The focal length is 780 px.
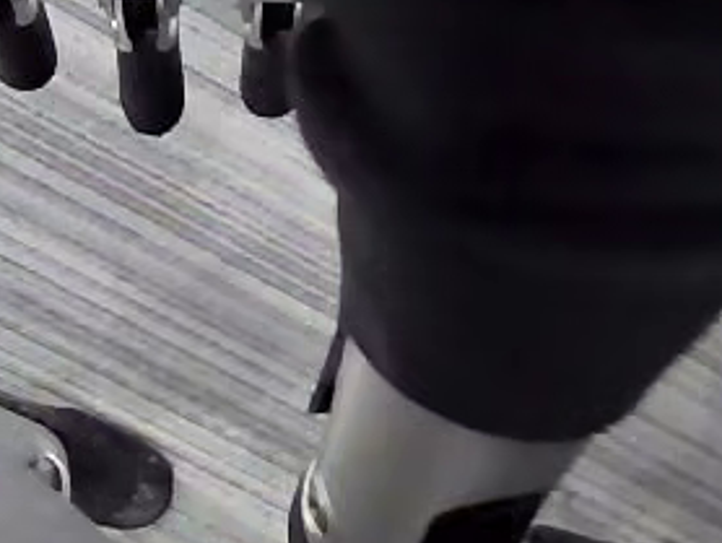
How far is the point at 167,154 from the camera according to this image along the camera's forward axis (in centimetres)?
58.5

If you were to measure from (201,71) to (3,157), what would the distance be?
6.51 inches

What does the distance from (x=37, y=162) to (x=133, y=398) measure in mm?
190

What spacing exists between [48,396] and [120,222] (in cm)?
13.8

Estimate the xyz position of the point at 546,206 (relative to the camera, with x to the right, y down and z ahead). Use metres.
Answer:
(0.014, -0.005, 0.062)

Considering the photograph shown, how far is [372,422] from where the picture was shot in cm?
10.1

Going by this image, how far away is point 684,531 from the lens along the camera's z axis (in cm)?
71.6

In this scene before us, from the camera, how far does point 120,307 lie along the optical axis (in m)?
0.567

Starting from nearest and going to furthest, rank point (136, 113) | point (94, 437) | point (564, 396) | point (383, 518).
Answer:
1. point (564, 396)
2. point (383, 518)
3. point (136, 113)
4. point (94, 437)

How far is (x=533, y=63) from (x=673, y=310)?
30 mm

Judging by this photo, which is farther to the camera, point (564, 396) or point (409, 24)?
point (564, 396)

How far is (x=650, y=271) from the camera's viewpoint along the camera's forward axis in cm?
6.6

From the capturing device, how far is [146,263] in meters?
0.575

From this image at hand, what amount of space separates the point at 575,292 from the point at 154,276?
0.537m

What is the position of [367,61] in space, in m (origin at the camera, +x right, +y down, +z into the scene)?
(0.000, -0.016, 0.061)

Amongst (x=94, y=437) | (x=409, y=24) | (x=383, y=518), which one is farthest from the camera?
(x=94, y=437)

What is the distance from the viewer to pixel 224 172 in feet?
1.969

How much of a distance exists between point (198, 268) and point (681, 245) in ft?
1.787

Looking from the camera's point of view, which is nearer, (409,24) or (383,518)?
(409,24)

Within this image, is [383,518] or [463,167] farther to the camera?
[383,518]

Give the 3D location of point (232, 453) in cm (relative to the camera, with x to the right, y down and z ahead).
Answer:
(-9.8, 13.8, 59.1)

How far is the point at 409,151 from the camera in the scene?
2.50 inches

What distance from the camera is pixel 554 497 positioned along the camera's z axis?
26.68 inches
